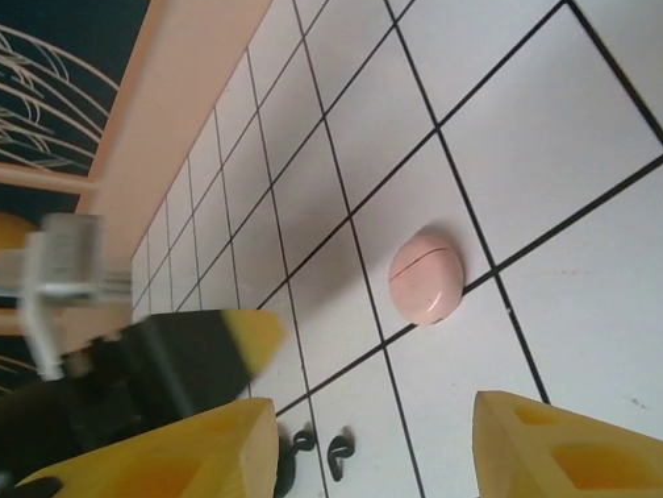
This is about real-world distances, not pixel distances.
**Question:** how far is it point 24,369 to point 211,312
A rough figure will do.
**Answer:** ~29 inches.

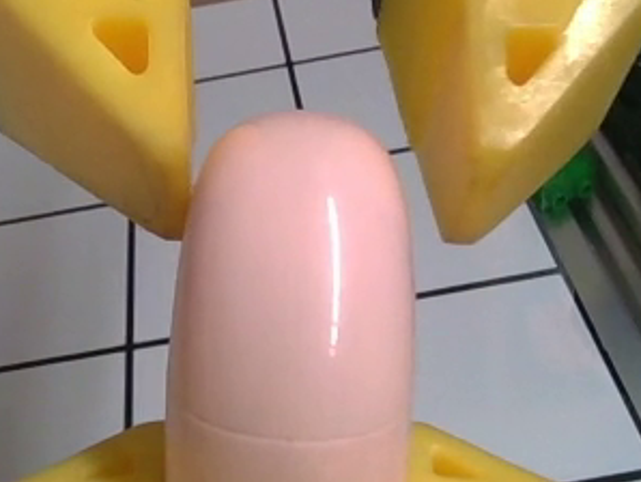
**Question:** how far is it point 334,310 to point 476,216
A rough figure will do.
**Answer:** ~1 inch.

